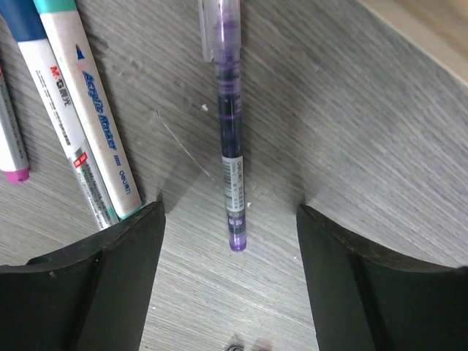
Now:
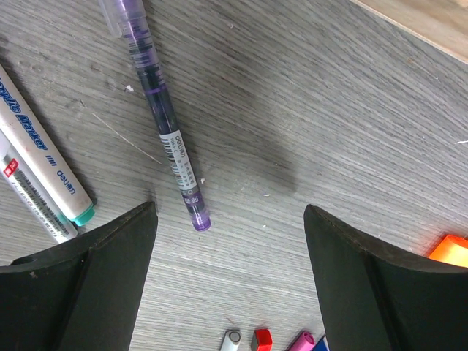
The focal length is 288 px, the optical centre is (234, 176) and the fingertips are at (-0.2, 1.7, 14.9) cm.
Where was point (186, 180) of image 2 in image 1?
[235, 203]
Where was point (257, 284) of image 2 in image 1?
[272, 310]
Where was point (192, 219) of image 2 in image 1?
[230, 238]
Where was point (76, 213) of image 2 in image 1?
[126, 212]
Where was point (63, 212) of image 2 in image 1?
[114, 208]
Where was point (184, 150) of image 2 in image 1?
[241, 175]
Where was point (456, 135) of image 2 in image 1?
out of view
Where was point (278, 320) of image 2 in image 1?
[282, 347]
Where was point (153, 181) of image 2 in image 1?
[202, 195]
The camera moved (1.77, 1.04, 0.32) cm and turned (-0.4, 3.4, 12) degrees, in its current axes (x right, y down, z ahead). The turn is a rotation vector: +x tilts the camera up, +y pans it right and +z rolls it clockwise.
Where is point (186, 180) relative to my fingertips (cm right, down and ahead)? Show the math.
In image 1: (235, 203)
Lens distortion: small
Without the rotation = (235, 203) rotated by (0.4, -3.4, -12) degrees = (223, 202)
Disparity in x = 223 − 186 = 37 px
Pixels from centre = 223 − 234 = -11 px
Depth = (focal length × move right − pixels from centre × move ahead) / disparity = (288 × 1.77 − (-11) × 0.32) / 37 = (509.76 − (-3.52)) / 37 = 513.28 / 37 = 13.9 cm
Right of the camera = (x − centre x) × depth / focal length = (186 − 234) × 13.9 / 288 = -2.3 cm
Down from the camera = (y − centre y) × depth / focal length = (180 − 176) × 13.9 / 288 = 0.2 cm
Offset = (right, down, depth) − fingertips = (-2.3, 0.2, 13.9) − (-0.2, 1.7, 14.9) = (-2.1, -1.5, -1.0) cm
Between the fingers? maybe
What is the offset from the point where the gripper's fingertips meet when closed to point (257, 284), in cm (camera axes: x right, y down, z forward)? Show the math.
In image 1: (272, 310)
Lens distortion: small
Without the rotation = (272, 310) rotated by (0.4, -3.4, -12) degrees = (281, 297)
Disparity in x = 281 − 257 = 24 px
Pixels from centre = 281 − 234 = 47 px
Depth = (focal length × move right − pixels from centre × move ahead) / disparity = (288 × 1.77 − 47 × 0.32) / 24 = (509.76 − 15.04) / 24 = 494.72 / 24 = 20.6 cm
Right of the camera = (x − centre x) × depth / focal length = (257 − 234) × 20.6 / 288 = 1.6 cm
Down from the camera = (y − centre y) × depth / focal length = (284 − 176) × 20.6 / 288 = 7.7 cm
Offset = (right, down, depth) − fingertips = (1.6, 7.7, 20.6) − (-0.2, 1.7, 14.9) = (1.8, 6.0, 5.7) cm
Between the fingers? no
